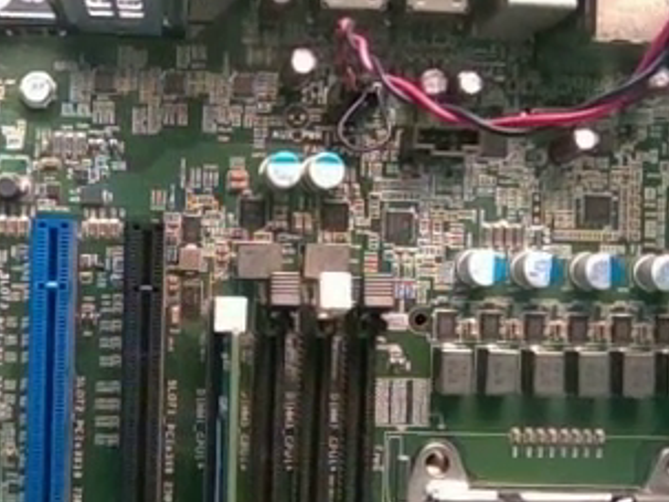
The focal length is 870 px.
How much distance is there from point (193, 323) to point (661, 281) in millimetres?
106

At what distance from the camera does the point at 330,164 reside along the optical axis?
0.194 m

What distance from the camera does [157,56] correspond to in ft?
0.646

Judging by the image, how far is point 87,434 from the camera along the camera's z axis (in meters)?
0.192

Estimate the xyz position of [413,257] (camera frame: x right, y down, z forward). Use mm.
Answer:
(18, 2, 207)

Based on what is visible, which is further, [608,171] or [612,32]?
[608,171]

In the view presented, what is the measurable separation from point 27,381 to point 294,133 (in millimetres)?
82

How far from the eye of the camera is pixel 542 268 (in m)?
0.204

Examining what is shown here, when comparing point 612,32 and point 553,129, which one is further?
point 553,129

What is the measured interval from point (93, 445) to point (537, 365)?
10.2cm

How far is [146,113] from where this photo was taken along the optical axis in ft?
0.643

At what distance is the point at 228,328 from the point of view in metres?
0.178

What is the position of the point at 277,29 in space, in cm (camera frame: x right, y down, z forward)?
(-1.4, -5.1, 20.2)

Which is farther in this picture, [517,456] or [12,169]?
[517,456]

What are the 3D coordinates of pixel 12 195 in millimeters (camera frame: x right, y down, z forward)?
(-73, -13, 189)

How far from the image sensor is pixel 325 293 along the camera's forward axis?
0.602 ft

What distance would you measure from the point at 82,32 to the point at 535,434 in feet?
0.458

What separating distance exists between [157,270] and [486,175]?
0.080 metres

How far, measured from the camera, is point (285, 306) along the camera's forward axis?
7.16 inches

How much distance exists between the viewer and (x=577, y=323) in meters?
0.213
